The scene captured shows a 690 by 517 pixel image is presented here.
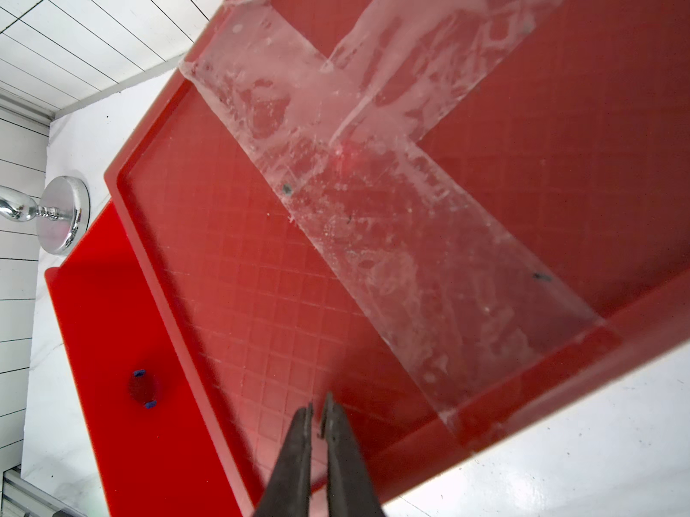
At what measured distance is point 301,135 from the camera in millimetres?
112

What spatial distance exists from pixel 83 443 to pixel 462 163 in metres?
0.680

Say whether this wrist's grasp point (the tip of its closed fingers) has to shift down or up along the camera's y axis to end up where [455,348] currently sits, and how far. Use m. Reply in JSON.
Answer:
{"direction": "up", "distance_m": 0.025}

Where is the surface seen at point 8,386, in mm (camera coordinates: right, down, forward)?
(-673, 239, 529)

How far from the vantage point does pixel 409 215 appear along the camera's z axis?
96 millimetres

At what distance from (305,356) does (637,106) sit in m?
0.116

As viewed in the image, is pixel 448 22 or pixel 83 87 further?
pixel 83 87

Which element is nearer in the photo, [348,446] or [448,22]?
[348,446]

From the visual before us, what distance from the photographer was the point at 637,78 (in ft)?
0.269

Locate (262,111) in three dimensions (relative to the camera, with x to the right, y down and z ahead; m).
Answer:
(-0.037, -0.061, 0.126)

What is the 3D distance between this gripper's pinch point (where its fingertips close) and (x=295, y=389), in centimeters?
1.6

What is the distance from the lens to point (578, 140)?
0.086 meters

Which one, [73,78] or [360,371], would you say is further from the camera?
[73,78]

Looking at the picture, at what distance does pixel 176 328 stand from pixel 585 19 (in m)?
0.171

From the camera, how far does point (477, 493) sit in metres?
0.274

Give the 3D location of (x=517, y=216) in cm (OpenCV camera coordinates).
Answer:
(5.0, -1.2, 8.9)

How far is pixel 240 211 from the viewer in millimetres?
120

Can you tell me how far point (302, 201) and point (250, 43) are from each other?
3.27 inches

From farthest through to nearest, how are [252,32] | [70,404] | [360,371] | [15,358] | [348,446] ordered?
[15,358] > [70,404] > [252,32] > [360,371] > [348,446]

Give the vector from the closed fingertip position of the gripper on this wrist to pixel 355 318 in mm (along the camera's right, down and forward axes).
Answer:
(10, -32, 3)

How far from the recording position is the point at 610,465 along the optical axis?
0.249 m

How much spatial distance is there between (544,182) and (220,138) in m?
0.123

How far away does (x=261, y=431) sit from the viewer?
0.107 meters

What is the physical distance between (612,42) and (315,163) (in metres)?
0.090

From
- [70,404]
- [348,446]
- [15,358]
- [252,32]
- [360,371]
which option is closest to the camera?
[348,446]

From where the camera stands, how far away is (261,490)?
103mm

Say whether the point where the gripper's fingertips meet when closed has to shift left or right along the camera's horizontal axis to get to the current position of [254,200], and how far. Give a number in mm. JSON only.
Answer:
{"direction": "left", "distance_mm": 31}
